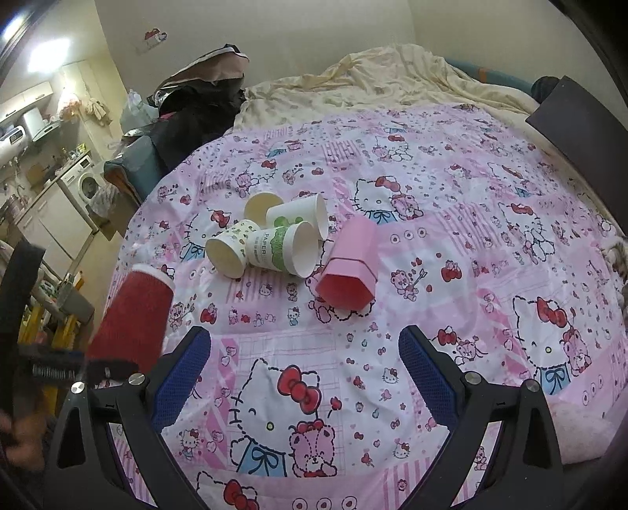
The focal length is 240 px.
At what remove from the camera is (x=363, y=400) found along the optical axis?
0.204 metres

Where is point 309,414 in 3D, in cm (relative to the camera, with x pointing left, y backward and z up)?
(-0.6, -20.3, -15.1)

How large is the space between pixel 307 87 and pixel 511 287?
55.26 inches

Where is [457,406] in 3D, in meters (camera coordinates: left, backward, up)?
(-0.049, -0.056, -0.047)

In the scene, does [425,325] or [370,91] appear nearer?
[425,325]

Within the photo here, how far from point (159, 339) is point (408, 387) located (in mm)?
251

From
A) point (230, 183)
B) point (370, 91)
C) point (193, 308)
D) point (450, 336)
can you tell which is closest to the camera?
point (450, 336)

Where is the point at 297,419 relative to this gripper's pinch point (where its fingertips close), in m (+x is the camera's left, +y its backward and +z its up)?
(0.007, -0.070, -0.119)

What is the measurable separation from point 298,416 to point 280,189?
16.57 inches

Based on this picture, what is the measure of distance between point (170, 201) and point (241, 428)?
0.508 metres

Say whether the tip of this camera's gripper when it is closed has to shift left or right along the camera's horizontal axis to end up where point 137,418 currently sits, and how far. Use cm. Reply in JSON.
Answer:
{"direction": "left", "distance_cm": 5.1}

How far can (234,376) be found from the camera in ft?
0.822

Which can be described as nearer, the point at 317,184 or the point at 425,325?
the point at 425,325

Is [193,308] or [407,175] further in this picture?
[407,175]

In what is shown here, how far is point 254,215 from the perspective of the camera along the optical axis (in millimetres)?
369

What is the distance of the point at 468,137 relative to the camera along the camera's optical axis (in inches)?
19.06

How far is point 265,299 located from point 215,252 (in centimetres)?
10.1

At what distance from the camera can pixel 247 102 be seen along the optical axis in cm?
113.3

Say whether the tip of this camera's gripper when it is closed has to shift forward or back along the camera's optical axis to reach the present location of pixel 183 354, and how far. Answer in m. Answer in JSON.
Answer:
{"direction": "back", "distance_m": 0.042}

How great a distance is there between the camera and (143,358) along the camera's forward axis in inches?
6.85

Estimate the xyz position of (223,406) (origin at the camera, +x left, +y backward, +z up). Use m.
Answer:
(0.088, -0.219, -0.159)

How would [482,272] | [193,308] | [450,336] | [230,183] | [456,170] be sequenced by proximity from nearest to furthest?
[450,336] → [482,272] → [193,308] → [456,170] → [230,183]

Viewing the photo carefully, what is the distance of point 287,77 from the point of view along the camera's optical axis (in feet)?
3.984

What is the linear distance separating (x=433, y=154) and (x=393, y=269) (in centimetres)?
33.4

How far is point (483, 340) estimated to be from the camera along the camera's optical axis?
0.662 feet

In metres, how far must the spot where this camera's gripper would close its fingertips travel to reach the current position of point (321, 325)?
0.155

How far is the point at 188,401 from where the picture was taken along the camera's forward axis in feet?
0.752
